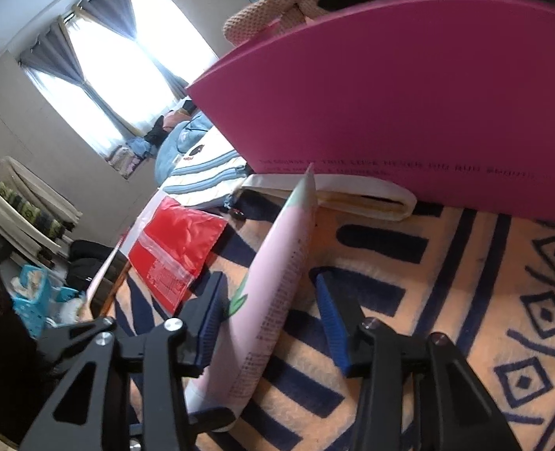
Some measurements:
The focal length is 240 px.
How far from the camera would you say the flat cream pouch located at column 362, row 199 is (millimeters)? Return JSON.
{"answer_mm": 136}

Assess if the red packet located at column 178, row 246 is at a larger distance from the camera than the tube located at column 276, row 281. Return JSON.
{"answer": true}

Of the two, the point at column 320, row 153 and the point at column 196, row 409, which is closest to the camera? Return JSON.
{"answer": "point at column 196, row 409"}

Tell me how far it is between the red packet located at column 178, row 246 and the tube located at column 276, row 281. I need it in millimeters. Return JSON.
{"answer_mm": 130}

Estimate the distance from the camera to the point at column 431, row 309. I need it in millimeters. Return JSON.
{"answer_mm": 88}

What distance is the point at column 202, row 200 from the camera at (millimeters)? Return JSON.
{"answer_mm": 238}

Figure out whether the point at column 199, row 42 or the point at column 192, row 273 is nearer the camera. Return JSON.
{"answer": "point at column 192, row 273"}

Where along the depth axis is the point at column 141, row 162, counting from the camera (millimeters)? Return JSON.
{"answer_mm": 1794}

